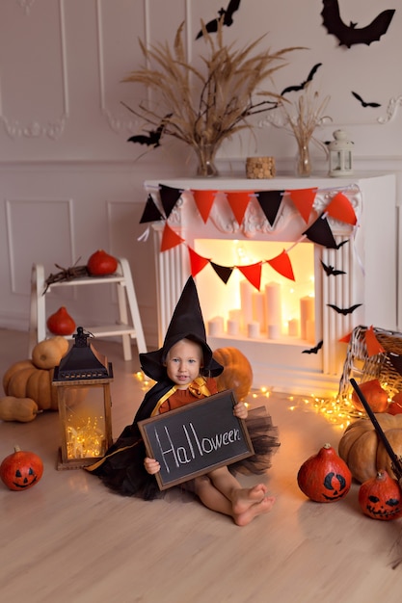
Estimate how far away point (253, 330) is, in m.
3.910
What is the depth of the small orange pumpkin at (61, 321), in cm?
406.6
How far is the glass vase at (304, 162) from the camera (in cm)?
380.1
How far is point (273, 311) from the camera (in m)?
3.891
